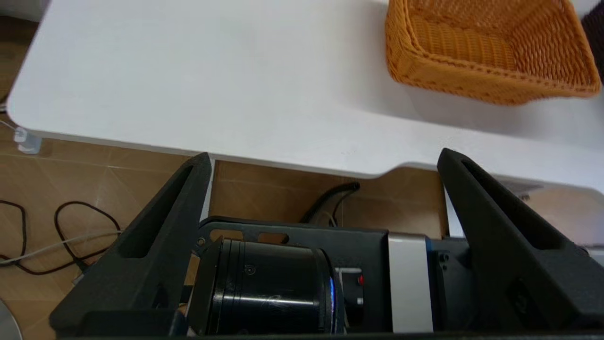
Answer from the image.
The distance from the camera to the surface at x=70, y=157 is 0.599 m.
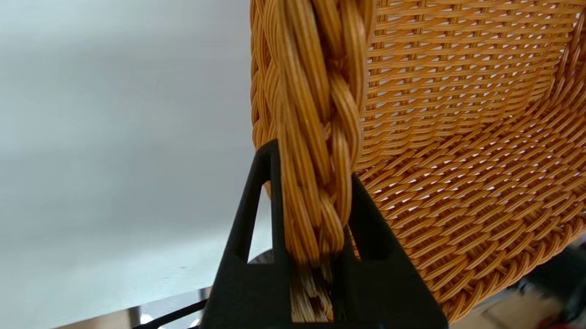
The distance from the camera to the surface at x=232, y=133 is 0.263 m.
